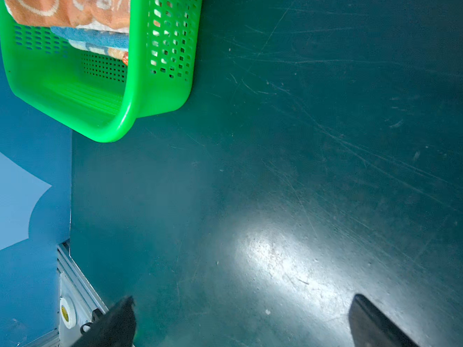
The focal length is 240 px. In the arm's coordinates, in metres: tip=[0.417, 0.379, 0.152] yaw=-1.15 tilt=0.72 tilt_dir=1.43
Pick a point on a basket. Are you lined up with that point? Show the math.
Basket: pixel (123, 111)
Going straight down, the gripper lands at: (327, 227)
Gap right in the image ≈ -0.136 m
Gap up in the image ≈ 0.091 m
Image right, in the arm's axes = (cos(yaw), sin(yaw)) = (cos(-1.15), sin(-1.15)) = (0.408, -0.913)
Image up, in the arm's axes = (-sin(yaw), cos(yaw)) = (0.913, 0.408)
Move = gap right × image right + gap up × image up = -0.136 × (0.408, -0.913) + 0.091 × (0.913, 0.408) = (0.028, 0.161) m
Goal = tip + move = (0.417, 0.379) + (0.028, 0.161) = (0.445, 0.540) m
Length of the move = √(0.028² + 0.161²) = 0.163 m
Lined up (within 0.02 m)? 0.163 ≥ 0.02, so no
